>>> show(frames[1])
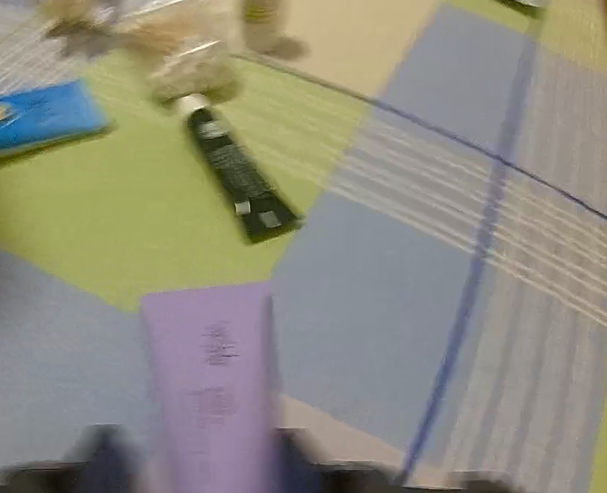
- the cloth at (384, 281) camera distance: 0.22 metres
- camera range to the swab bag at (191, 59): 0.27 metres
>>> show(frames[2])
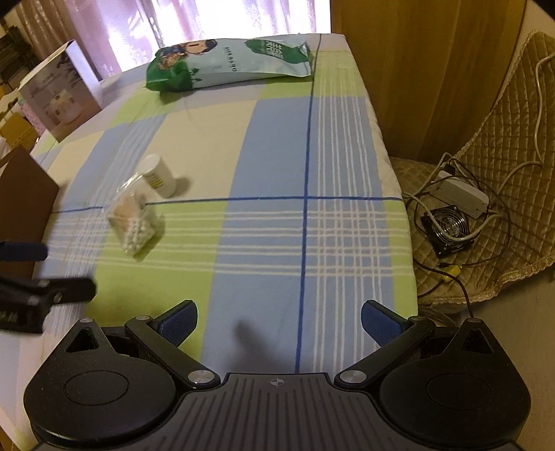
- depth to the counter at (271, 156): 0.28 metres
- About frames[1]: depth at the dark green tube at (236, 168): 0.23 metres
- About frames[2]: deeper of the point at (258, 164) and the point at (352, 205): The point at (258, 164)
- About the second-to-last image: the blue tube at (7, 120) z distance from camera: 0.23 metres
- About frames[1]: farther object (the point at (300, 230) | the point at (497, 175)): The point at (497, 175)
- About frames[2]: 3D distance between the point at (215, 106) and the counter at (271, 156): 0.15 metres
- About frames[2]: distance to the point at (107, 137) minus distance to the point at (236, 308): 0.16 metres
